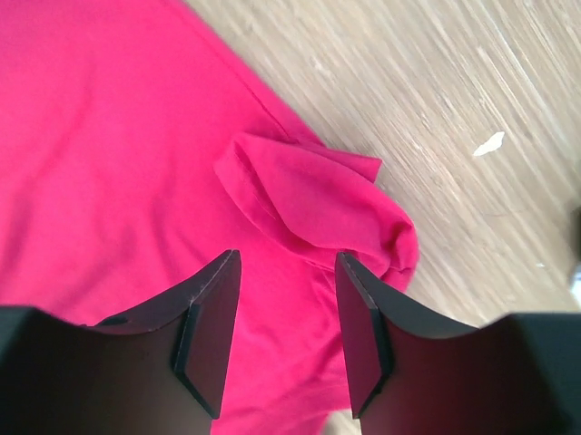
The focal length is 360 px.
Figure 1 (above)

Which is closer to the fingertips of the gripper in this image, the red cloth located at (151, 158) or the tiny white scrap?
The red cloth.
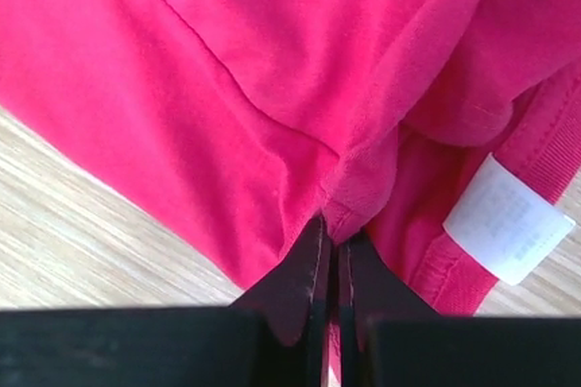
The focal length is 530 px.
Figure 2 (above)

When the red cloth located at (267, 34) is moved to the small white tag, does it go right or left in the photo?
Right.
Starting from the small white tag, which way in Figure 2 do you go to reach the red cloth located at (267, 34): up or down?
Up.
